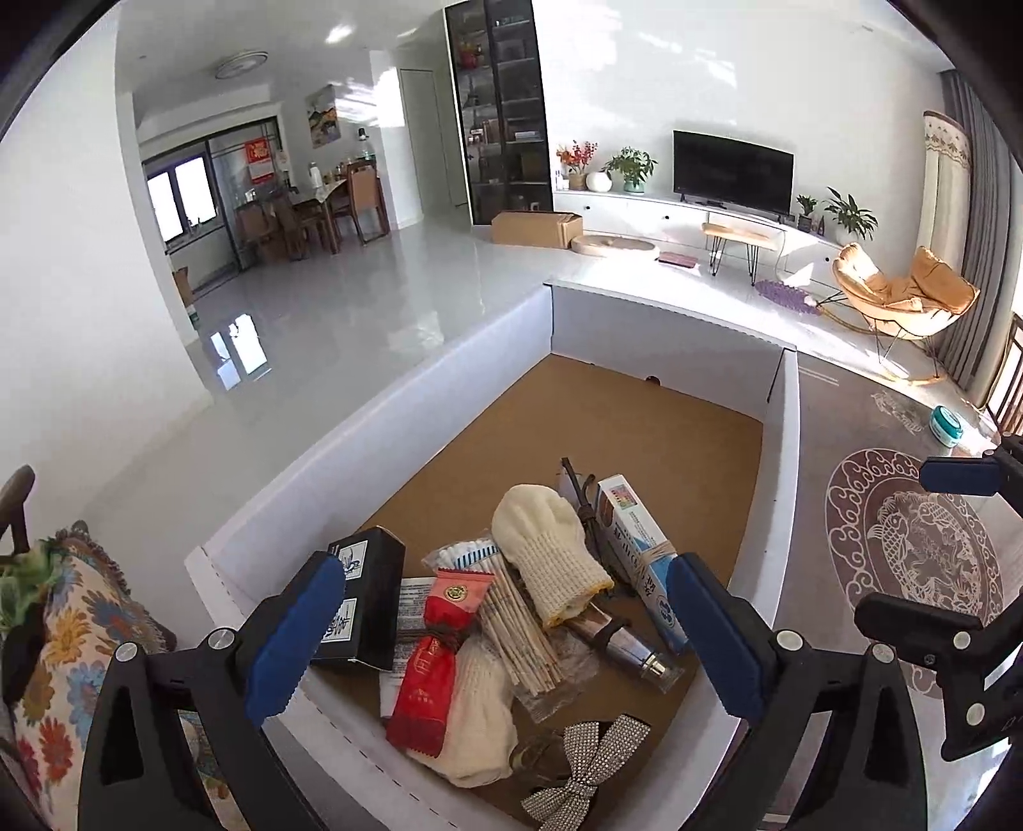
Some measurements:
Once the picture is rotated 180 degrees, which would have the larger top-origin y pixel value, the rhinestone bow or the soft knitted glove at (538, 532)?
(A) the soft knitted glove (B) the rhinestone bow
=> A
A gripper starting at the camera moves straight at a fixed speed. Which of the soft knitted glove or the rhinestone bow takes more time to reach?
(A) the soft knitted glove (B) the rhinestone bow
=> A
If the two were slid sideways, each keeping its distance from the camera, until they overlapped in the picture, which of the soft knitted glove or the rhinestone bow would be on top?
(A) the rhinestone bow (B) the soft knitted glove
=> A
